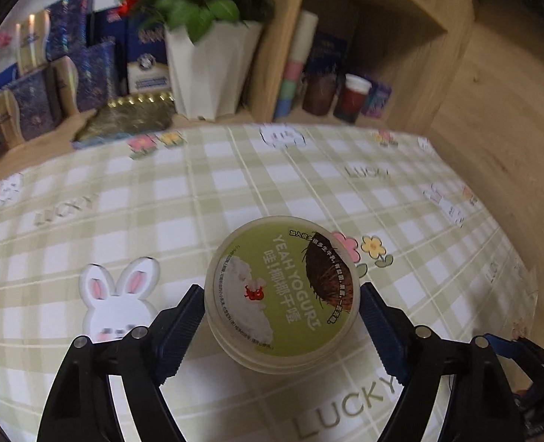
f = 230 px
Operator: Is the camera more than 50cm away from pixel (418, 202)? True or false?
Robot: False.
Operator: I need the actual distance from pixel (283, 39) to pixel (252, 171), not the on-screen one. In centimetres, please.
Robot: 23.1
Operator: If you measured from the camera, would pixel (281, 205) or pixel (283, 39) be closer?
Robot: pixel (281, 205)
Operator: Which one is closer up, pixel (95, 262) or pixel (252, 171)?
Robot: pixel (95, 262)
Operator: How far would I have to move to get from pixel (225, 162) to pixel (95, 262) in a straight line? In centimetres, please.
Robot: 18.3
